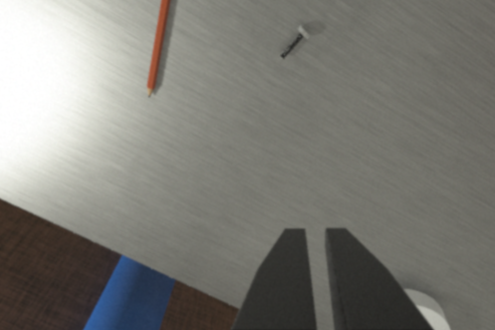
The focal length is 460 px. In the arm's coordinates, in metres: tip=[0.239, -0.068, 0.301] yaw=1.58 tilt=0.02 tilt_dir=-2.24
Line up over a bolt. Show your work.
Bolt: pixel (296, 41)
Spot straight below the gripper: (297, 42)
Error right in the picture ≈ -0.001 m
Error up in the picture ≈ 0.003 m
Picture right, in the arm's axes = (cos(yaw), sin(yaw)) = (cos(1.58), sin(1.58)) = (-0.009, 1.000)
Picture up, in the arm's axes = (-sin(yaw), cos(yaw)) = (-1.000, -0.009)
Move = error right × picture right + error up × picture up = -0.001 × (-0.009, 1.000) + 0.003 × (-1.000, -0.009) = (-0.003, -0.001) m
Target = tip + move = (0.239, -0.068) + (-0.003, -0.001) = (0.236, -0.069) m
Distance to move = √((-0.003)² + (-0.001)²) = 0.003 m
Lined up before moving (within 0.02 m)? 0.003 < 0.02, so yes
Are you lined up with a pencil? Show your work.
Pencil: pixel (160, 27)
Spot straight below the gripper: (297, 42)
Error right in the picture ≈ -0.112 m
Error up in the picture ≈ 0.015 m
Picture right, in the arm's axes = (cos(yaw), sin(yaw)) = (cos(1.58), sin(1.58)) = (-0.009, 1.000)
Picture up, in the arm's axes = (-sin(yaw), cos(yaw)) = (-1.000, -0.009)
Move = error right × picture right + error up × picture up = -0.112 × (-0.009, 1.000) + 0.015 × (-1.000, -0.009) = (-0.014, -0.112) m
Target = tip + move = (0.239, -0.068) + (-0.014, -0.112) = (0.225, -0.180) m
Distance to move = √((-0.014)² + (-0.112)²) = 0.113 m
Lined up (within 0.02 m)? 0.113 ≥ 0.02, so no
